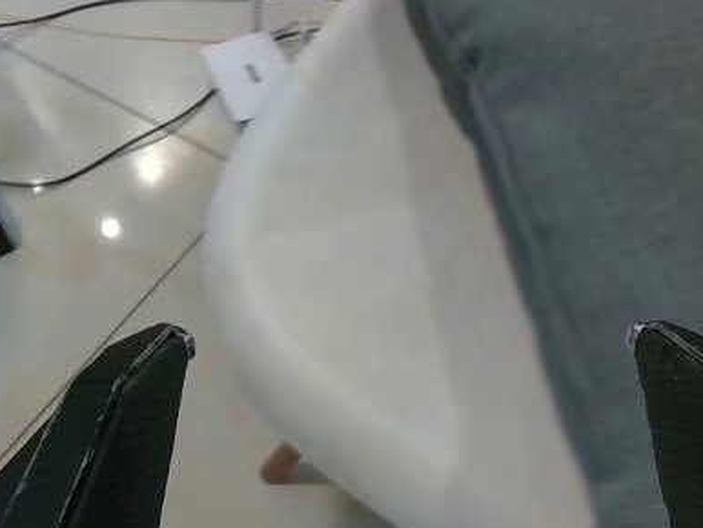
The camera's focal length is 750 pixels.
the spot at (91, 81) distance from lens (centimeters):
94.6
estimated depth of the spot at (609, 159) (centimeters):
30.8
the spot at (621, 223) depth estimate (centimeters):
29.6
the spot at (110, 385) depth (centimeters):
8.5
